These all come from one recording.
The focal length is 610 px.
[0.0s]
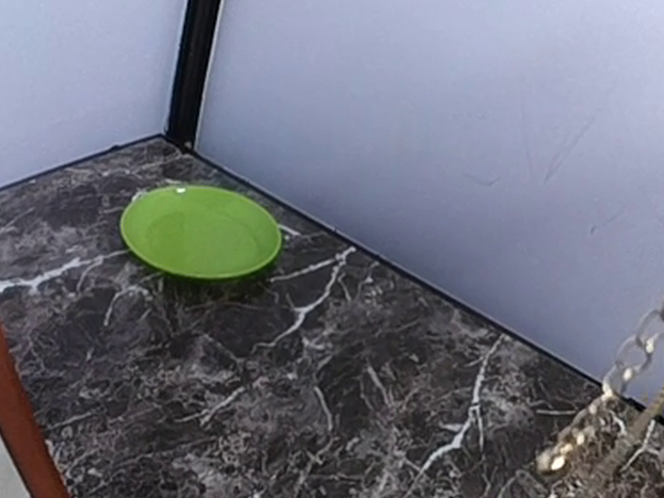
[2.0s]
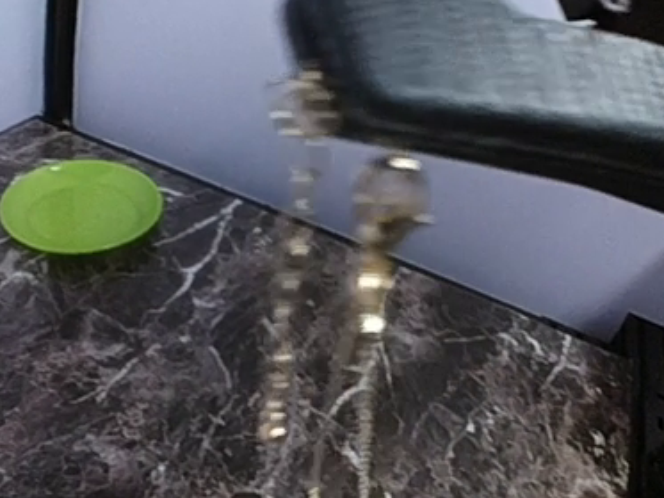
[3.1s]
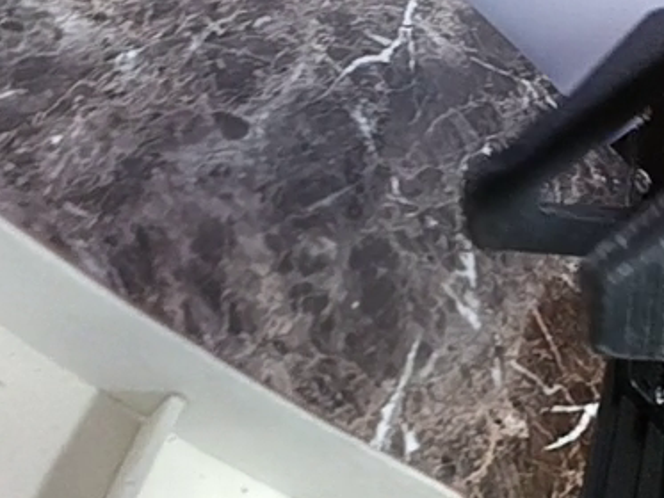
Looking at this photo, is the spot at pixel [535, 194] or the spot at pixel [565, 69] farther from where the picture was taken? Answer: spot at pixel [565, 69]
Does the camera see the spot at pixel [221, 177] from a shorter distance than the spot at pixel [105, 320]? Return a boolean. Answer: false
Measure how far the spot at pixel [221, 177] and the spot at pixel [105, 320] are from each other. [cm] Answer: 11.6
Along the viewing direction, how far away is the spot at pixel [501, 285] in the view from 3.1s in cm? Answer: 30.9
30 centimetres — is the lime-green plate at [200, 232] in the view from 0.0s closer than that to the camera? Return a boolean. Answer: false
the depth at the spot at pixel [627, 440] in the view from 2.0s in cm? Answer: 43.0
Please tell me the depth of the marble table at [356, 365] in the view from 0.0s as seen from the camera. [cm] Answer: 48.0
